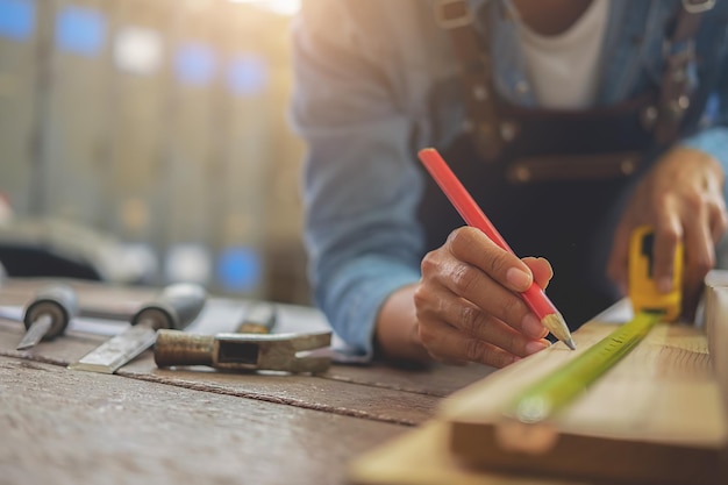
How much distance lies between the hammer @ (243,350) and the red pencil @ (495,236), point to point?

20cm

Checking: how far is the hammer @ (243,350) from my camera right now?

85cm

